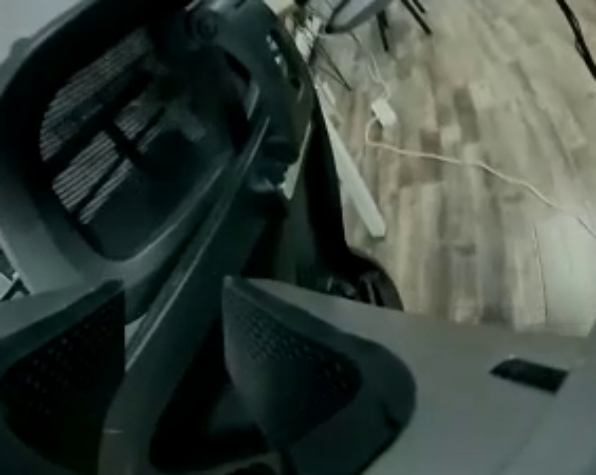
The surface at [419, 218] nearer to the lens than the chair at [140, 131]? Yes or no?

no

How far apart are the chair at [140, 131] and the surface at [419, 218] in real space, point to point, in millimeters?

1317 millimeters

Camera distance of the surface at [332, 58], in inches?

101.8 inches

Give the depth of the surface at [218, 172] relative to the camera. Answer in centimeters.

21.6 centimeters

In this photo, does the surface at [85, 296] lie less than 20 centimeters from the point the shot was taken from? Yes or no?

yes

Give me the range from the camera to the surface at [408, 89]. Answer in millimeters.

1849 millimeters

